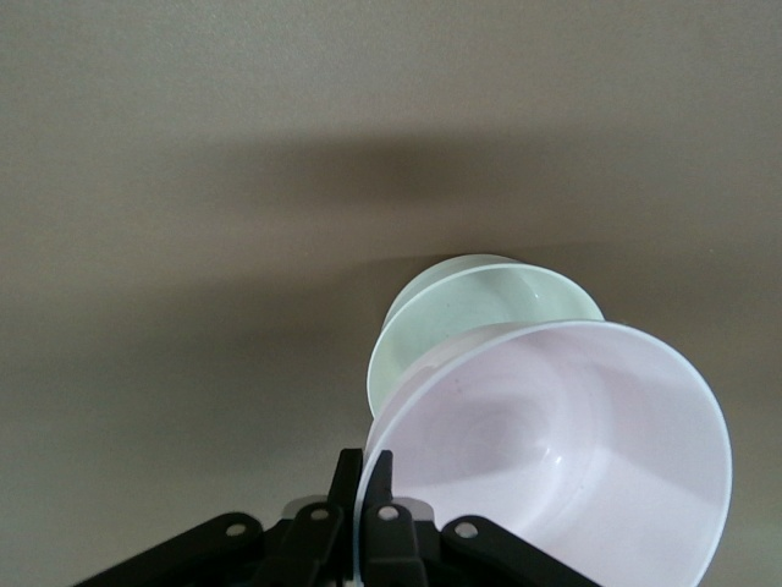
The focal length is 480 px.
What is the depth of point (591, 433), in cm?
19.1
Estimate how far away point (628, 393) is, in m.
0.177
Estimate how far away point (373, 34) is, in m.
0.201
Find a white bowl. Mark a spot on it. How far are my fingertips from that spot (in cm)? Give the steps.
Where the fingertips would meet: pixel (365, 478), depth ≈ 16.4 cm
White bowl: pixel (574, 433), depth ≈ 19.4 cm
Forward = object depth - fingertip depth = 19.4 - 16.4 = 3.0 cm
Right of the fingertips ≈ 8.4 cm
Down from the fingertips ≈ -0.7 cm
Distance = √(forward² + right² + down²) = √(3.0² + 8.4² + (-0.7)²) = 8.9 cm
